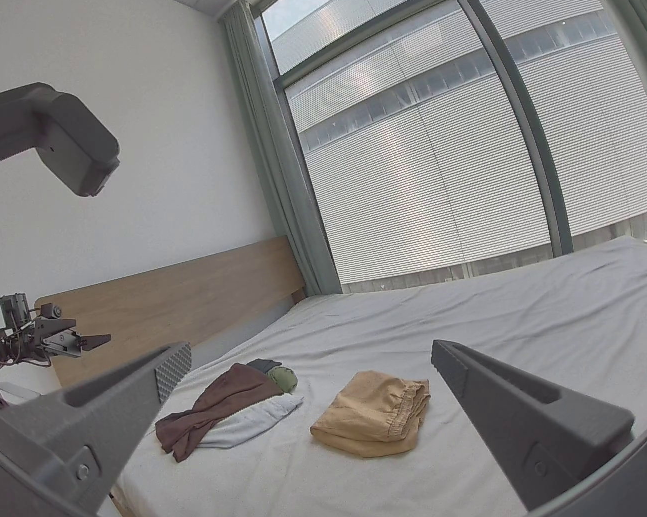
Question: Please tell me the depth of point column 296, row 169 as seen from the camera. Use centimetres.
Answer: 165.6 cm

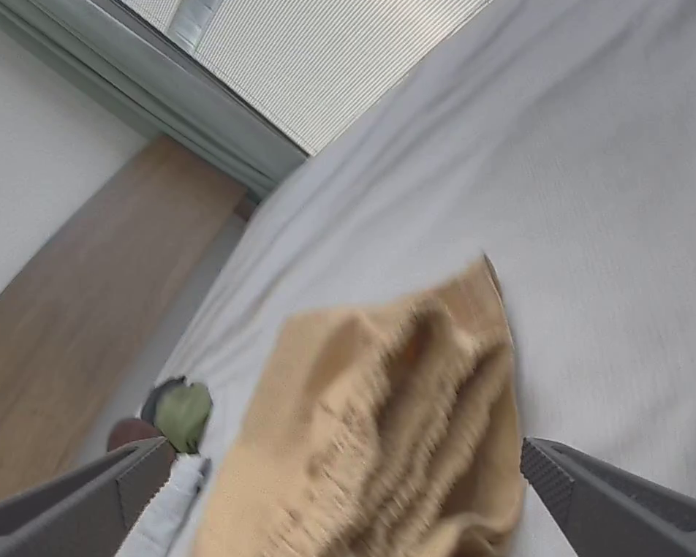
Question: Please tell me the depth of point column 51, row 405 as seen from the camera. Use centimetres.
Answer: 75.7 cm

